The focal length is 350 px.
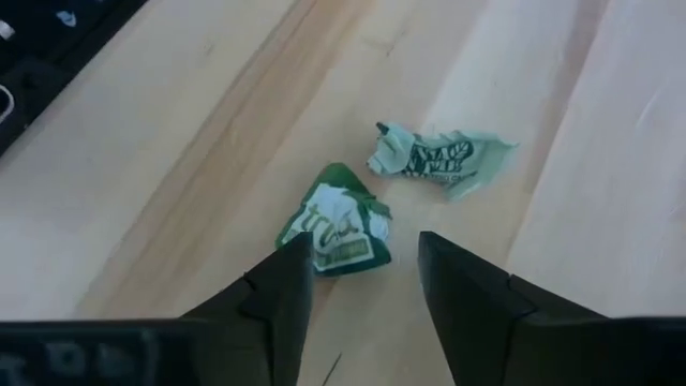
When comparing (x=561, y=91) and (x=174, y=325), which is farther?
(x=561, y=91)

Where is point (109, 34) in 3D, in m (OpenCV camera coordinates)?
(-0.103, -0.070, 0.153)

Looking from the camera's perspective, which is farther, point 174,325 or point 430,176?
point 430,176

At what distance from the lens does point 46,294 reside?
117 mm

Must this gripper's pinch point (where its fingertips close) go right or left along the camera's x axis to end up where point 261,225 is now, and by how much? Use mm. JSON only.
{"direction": "left", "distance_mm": 39}

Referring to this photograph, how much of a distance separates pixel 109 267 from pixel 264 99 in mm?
83

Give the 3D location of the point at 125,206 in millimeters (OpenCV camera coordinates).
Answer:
(-79, 5, 126)

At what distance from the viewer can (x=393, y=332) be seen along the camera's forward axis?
10.9 centimetres

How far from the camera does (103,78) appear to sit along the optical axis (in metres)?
0.146

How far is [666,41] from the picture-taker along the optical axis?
142 mm

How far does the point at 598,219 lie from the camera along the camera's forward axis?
118mm

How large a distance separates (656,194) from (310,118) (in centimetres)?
12.6

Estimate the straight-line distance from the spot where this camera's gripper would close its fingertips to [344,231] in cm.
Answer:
1.1

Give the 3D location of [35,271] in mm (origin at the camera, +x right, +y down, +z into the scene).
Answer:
(-106, 28, 119)

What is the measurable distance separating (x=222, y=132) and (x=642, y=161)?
0.156 meters

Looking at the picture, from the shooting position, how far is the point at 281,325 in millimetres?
68

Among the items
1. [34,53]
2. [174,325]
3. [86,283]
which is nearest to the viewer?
[174,325]

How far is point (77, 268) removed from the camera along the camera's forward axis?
119mm

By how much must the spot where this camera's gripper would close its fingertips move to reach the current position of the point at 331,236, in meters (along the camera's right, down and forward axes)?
(-0.014, -0.004, 0.003)

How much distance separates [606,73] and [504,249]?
0.087 m

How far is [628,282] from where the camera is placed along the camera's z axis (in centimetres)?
11.1

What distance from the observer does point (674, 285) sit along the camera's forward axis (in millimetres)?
110

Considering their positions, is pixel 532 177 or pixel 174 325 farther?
pixel 532 177

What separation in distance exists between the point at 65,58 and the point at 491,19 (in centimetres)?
18.5

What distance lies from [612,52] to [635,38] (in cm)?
1.3

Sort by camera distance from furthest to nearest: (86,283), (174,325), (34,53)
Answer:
1. (34,53)
2. (86,283)
3. (174,325)

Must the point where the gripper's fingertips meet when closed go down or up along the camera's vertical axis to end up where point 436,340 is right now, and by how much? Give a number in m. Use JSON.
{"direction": "down", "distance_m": 0.028}
